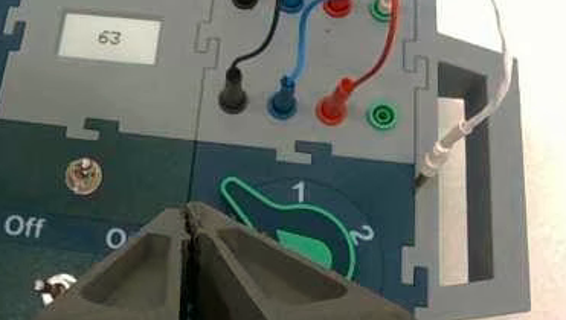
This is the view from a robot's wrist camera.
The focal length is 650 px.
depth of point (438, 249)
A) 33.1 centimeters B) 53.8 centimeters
A)
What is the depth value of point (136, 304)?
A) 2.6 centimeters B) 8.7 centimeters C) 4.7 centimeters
B)
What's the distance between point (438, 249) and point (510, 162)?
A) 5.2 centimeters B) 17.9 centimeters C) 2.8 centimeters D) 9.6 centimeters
A)
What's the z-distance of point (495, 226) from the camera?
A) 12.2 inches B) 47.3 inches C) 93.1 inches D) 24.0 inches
A)
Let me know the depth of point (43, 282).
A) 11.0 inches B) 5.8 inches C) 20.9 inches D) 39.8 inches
A)
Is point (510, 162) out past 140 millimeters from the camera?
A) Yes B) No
A)
